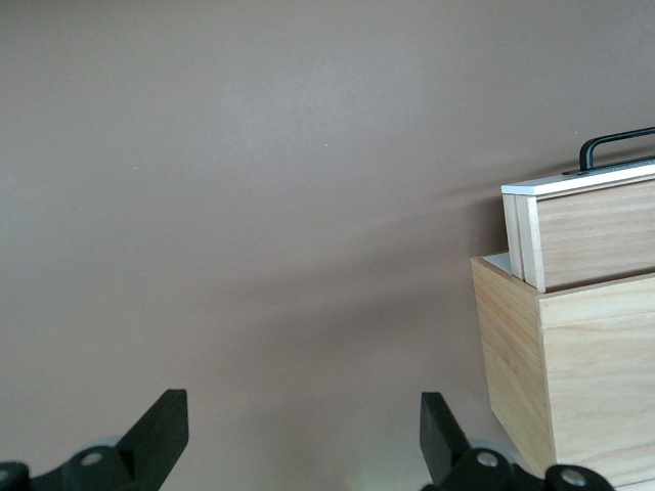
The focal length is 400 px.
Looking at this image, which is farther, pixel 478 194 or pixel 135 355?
pixel 135 355

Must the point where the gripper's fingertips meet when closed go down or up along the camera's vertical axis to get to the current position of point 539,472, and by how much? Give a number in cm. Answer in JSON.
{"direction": "down", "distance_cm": 20.3}

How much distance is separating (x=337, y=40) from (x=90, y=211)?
0.429m

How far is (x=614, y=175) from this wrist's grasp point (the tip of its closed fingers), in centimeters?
37.8

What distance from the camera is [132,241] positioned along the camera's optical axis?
1.928 feet

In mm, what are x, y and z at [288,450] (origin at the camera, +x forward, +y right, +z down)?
(656, -71, 334)

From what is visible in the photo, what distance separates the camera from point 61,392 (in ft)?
2.087

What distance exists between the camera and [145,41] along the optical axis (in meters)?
0.532

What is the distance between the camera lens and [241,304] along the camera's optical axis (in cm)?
60.6

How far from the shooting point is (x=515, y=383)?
1.640 ft

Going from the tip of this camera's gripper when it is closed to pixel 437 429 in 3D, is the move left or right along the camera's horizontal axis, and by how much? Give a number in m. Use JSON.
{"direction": "right", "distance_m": 0.044}

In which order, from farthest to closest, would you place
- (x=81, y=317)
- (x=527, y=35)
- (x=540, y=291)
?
(x=81, y=317) → (x=527, y=35) → (x=540, y=291)

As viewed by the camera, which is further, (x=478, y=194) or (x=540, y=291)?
(x=478, y=194)

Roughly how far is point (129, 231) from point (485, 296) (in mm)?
525

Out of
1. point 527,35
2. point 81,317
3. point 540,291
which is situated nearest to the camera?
point 540,291

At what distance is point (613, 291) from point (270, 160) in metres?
0.437

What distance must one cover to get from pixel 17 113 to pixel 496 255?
0.714 m

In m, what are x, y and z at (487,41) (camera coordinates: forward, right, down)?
(0.532, 0.212, -0.282)

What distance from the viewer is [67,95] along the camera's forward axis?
54.6 cm

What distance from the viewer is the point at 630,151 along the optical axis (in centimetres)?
56.0

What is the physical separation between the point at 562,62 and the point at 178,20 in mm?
523

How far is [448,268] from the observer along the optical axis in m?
0.595

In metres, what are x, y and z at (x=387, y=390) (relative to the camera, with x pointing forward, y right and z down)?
(0.633, 0.091, 0.225)

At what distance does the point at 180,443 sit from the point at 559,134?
60.6 cm

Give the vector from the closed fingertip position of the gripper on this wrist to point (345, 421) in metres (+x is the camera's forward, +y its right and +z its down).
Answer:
(0.481, 0.034, 0.219)

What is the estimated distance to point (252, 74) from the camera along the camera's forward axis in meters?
0.540

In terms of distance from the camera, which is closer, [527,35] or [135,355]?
[527,35]
